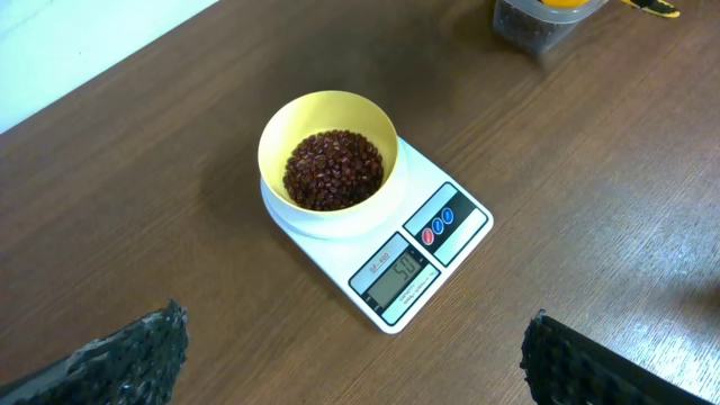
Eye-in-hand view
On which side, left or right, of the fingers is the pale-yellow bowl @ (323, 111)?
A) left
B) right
A) left
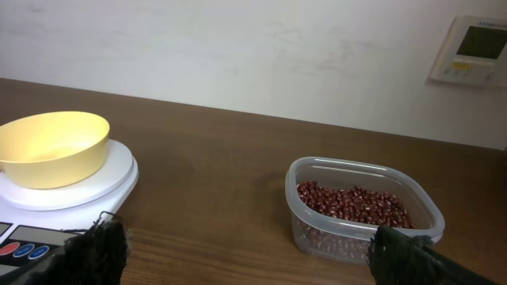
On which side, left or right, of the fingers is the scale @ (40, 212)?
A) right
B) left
B) left
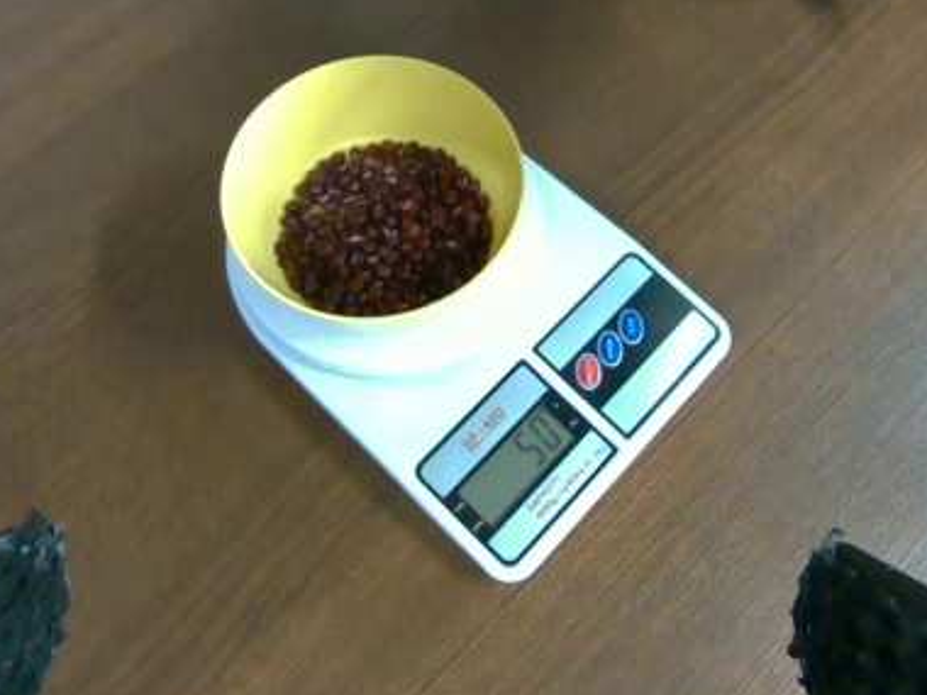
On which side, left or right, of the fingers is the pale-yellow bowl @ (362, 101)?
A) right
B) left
B) left
